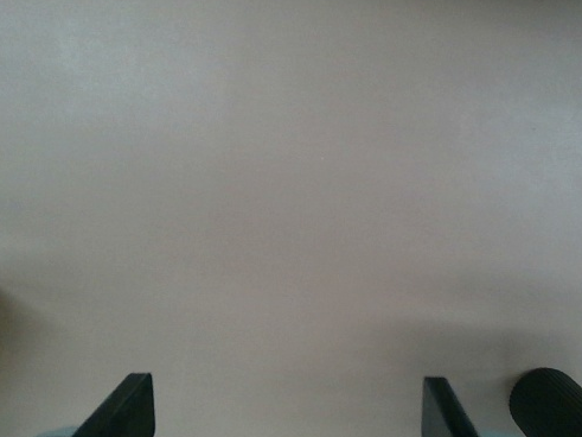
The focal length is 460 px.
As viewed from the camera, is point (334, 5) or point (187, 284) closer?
point (334, 5)

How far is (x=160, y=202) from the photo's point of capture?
1.891 ft

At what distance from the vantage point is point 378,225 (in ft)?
1.867

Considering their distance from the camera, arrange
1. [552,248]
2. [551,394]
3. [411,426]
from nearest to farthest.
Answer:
[551,394] → [552,248] → [411,426]

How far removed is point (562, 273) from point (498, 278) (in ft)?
0.277

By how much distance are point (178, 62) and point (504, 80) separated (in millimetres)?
392

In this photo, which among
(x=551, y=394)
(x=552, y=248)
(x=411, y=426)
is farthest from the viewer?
(x=411, y=426)

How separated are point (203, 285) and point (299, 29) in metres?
0.334

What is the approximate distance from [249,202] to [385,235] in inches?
6.88

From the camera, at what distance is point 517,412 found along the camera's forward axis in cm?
56.2

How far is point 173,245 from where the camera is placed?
58.3cm

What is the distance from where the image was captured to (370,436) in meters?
0.610

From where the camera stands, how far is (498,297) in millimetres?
576

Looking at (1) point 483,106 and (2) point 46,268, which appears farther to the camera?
(2) point 46,268

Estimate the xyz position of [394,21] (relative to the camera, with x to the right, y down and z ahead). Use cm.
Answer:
(12.2, -23.2, 53.4)

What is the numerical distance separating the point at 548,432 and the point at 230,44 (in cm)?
57.3

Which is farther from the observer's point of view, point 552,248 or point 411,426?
point 411,426

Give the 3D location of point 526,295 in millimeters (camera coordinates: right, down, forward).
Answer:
(306, 100, 574)

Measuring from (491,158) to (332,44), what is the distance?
0.238 meters

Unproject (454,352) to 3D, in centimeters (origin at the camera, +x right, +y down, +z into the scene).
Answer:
(21.5, 17.6, 58.8)

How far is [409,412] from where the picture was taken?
60.3 centimetres

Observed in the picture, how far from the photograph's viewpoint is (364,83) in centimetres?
54.5

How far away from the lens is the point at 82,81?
560 millimetres
